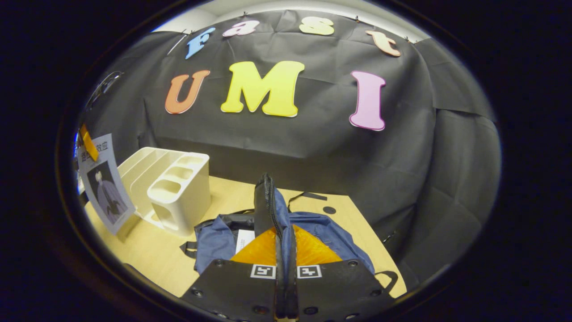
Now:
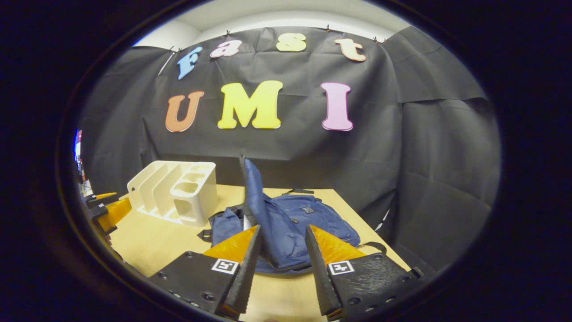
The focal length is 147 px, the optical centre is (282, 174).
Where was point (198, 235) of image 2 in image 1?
[181, 247]
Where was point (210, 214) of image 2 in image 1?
[196, 221]
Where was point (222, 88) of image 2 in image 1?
[231, 67]
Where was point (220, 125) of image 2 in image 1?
[223, 108]
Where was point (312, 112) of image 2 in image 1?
[338, 102]
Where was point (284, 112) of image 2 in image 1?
[303, 99]
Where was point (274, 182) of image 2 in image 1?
[281, 182]
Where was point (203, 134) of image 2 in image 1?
[204, 118]
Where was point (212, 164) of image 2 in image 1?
[206, 157]
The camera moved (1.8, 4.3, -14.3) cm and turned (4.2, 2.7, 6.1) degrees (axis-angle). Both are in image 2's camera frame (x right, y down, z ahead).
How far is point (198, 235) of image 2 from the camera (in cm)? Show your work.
In image 1: (181, 247)
Lens distortion: too large to triangulate
Depth by eye ≈ 38.6 cm
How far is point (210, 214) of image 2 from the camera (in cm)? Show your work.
In image 1: (196, 221)
Lens distortion: too large to triangulate
Depth by eye ≈ 50.5 cm
